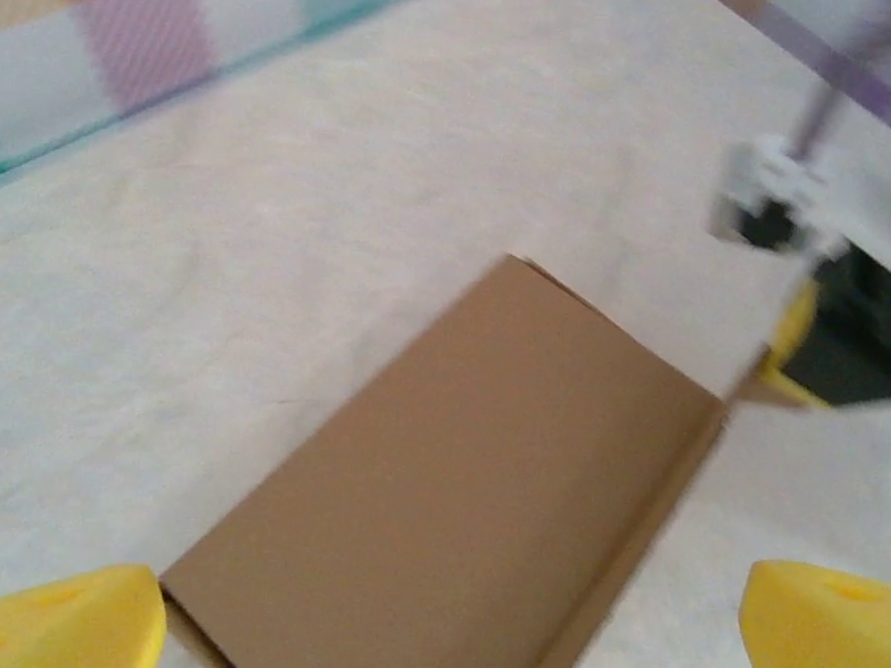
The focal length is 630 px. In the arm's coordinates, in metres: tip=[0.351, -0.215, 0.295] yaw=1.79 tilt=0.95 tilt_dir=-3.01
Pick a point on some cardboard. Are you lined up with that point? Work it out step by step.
Cardboard: at (414, 581)
Where the gripper would land if lowered vertically: (389, 658)
Offset right in the image ≈ 0.010 m
Offset up in the image ≈ 0.034 m
Image right, in the arm's axes = (cos(yaw), sin(yaw)) = (cos(1.79), sin(1.79)) = (-0.217, 0.976)
Image up, in the arm's axes = (-sin(yaw), cos(yaw)) = (-0.976, -0.217)
Move = offset right · image right + offset up · image up = 0.010 · (-0.217, 0.976) + 0.034 · (-0.976, -0.217) = (-0.035, 0.002) m
Goal = tip + move = (0.351, -0.215) + (-0.035, 0.002) = (0.316, -0.213) m
Length of the move = √((-0.035)² + 0.002²) = 0.035 m
Lined up (within 0.02 m)? 0.035 ≥ 0.02, so no
